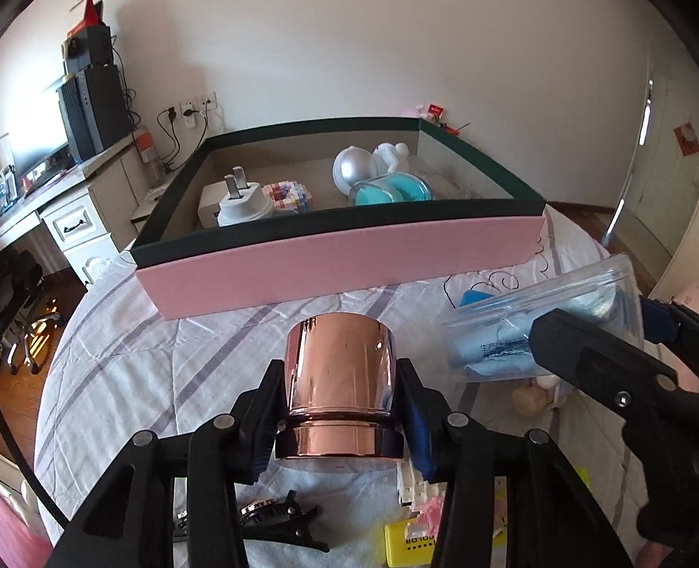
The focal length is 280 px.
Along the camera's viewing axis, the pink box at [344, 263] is 16.5 cm out.
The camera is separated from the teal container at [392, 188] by 18.0 cm.
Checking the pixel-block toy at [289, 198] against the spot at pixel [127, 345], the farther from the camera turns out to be the pixel-block toy at [289, 198].
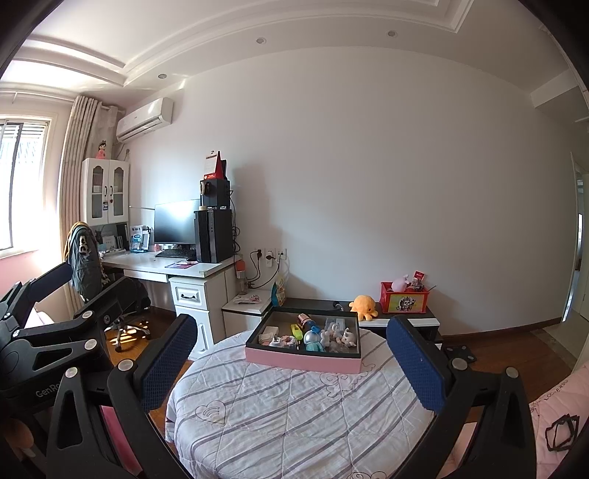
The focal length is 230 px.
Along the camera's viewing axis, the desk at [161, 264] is 150.2 cm out.
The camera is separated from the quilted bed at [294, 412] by 36.0 cm.
